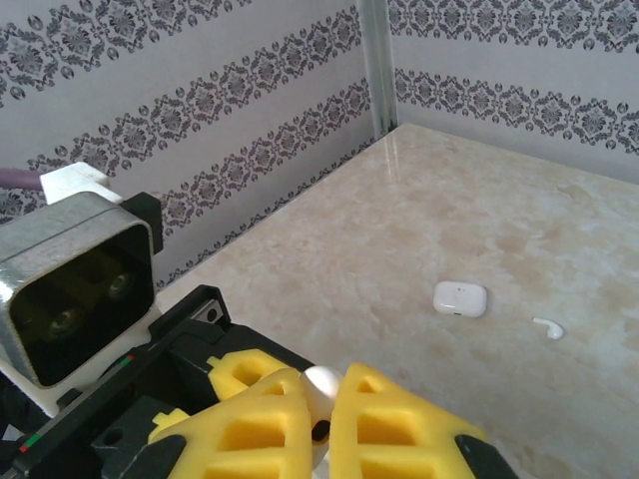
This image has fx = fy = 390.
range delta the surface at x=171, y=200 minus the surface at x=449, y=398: 24 cm
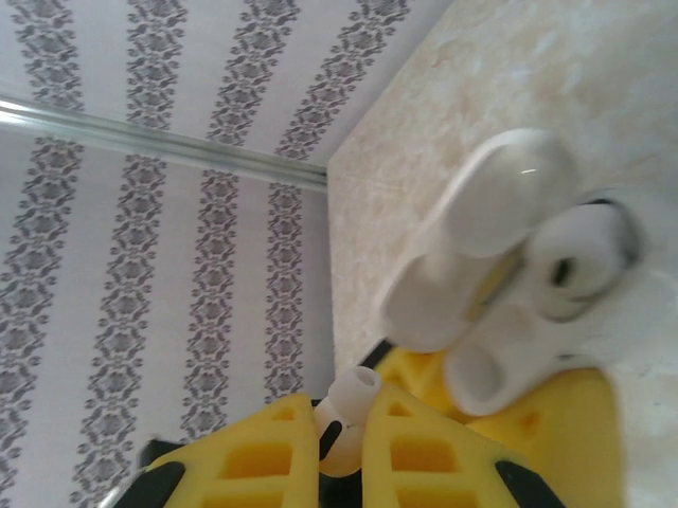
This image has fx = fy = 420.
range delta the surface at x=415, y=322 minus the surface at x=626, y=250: 3 cm
